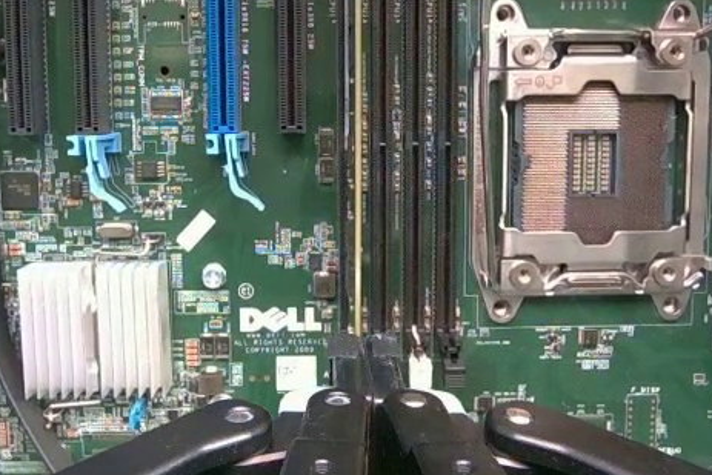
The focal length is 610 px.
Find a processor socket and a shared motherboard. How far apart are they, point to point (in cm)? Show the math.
Processor socket: at (591, 157), depth: about 19.5 cm
Shared motherboard: at (362, 62), depth: about 19.3 cm
Gap across the image: about 8.0 cm
Depth gap = 19.5 - 19.3 = 0.2 cm
Total distance = sqrt(gap across the image^2 + depth gap^2) = sqrt(8.0^2 + 0.2^2) = 8.0 cm
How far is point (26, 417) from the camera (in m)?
0.19
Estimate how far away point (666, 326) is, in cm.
20.2
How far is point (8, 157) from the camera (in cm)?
19.5
